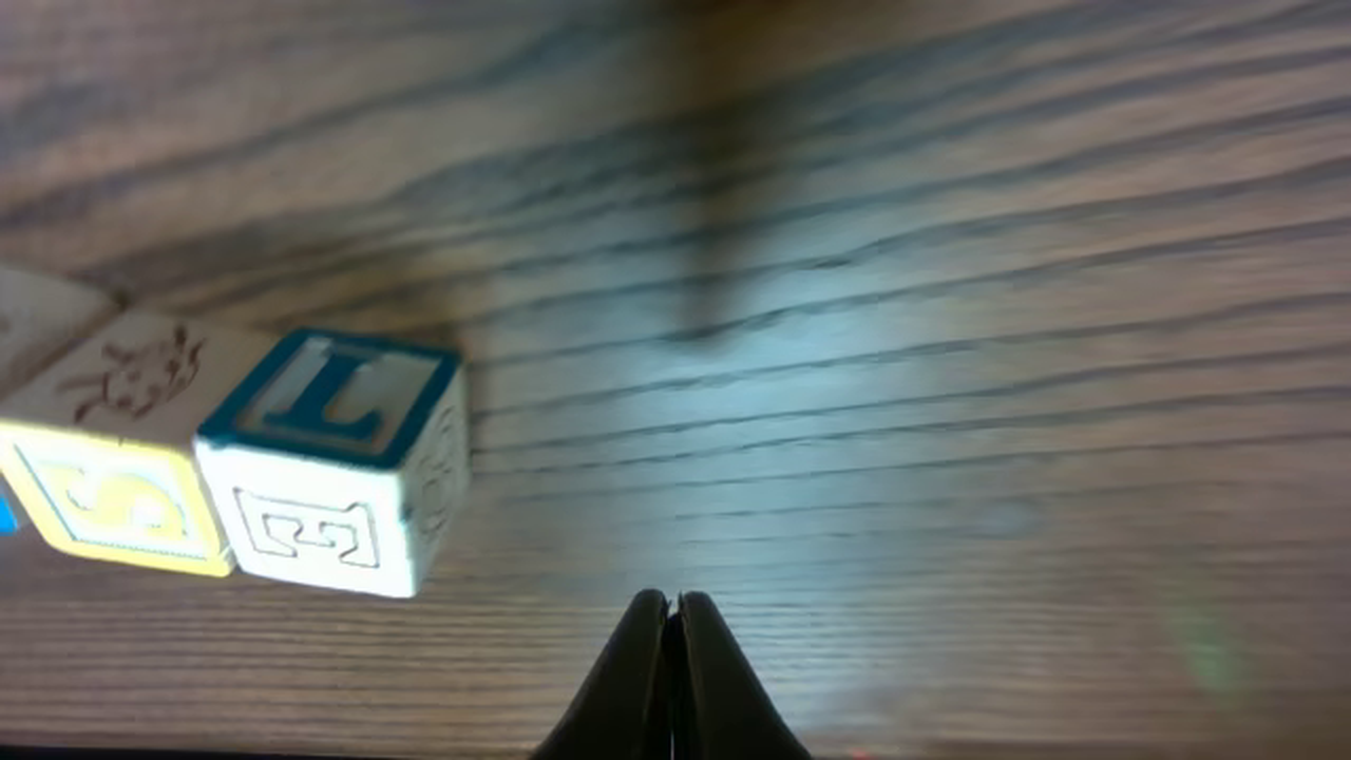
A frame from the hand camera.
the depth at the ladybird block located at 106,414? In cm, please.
9.8
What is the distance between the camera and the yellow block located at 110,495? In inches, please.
4.0
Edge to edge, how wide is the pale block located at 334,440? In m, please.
0.043
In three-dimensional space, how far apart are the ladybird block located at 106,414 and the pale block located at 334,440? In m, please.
0.033
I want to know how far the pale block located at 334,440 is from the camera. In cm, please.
9.8
